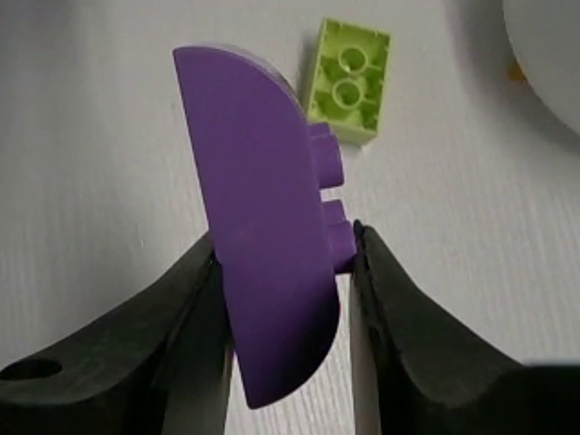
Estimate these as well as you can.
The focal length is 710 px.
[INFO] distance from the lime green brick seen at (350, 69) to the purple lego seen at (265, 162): 21 cm.
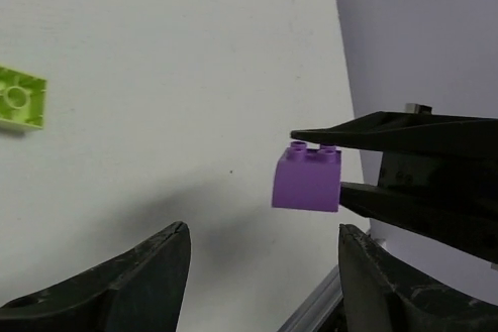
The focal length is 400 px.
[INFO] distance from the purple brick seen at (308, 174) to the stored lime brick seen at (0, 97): 18 cm.
